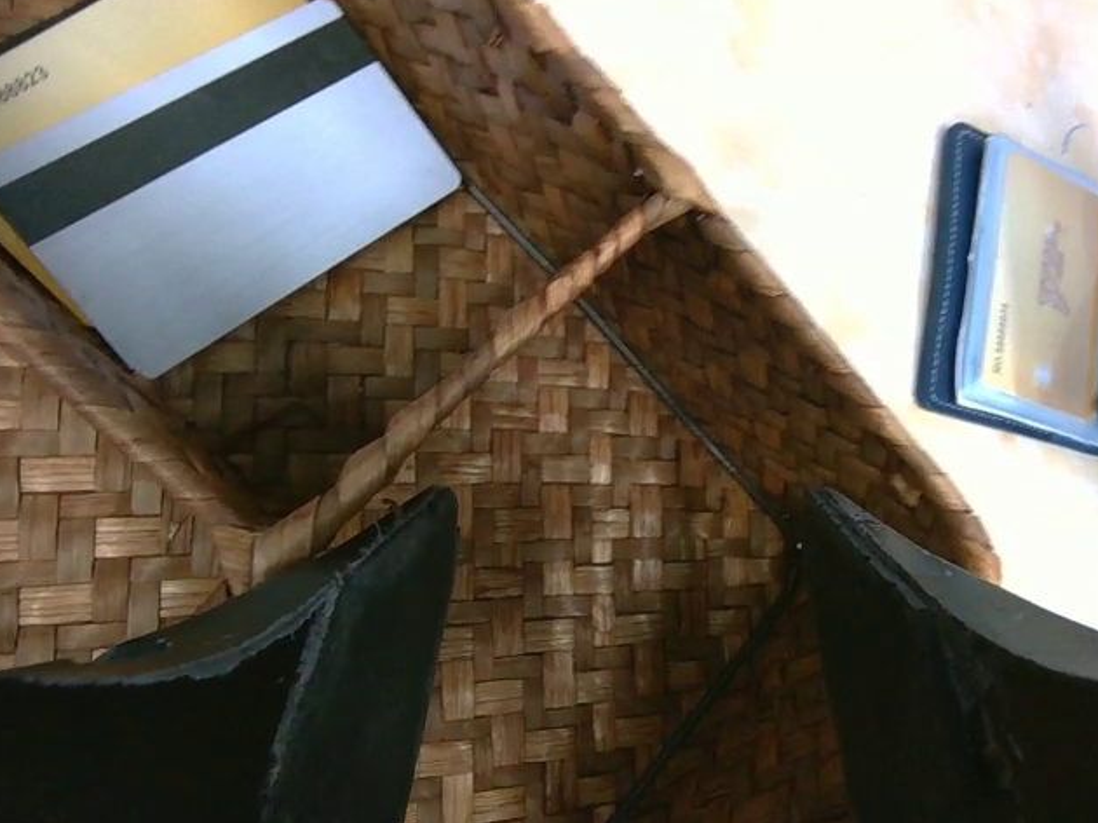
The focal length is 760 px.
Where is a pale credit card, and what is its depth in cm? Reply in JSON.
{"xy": [192, 199], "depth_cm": 16.9}
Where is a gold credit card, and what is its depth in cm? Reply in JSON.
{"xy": [1048, 288], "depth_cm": 26.2}
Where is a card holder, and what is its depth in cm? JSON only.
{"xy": [961, 157], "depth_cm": 25.9}
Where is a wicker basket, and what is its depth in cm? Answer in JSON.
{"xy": [668, 401], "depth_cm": 21.4}
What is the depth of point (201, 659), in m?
0.068
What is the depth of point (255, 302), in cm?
17.1
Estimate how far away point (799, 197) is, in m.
0.241
